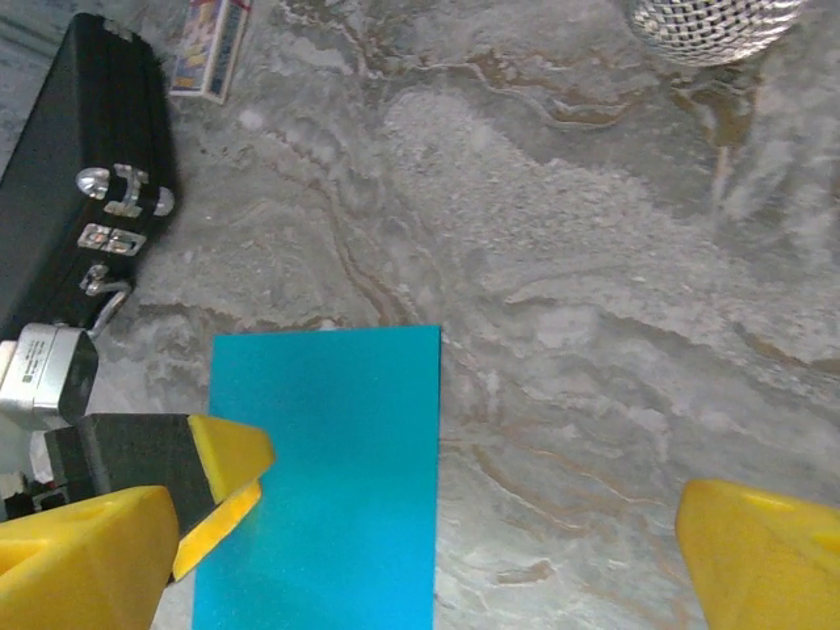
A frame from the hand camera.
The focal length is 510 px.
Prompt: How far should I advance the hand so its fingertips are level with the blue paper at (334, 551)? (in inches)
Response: I'd say 4.3 inches.

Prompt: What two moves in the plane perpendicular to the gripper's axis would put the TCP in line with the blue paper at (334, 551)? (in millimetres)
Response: It's 44 millimetres to the left and 141 millimetres down in the gripper's frame.

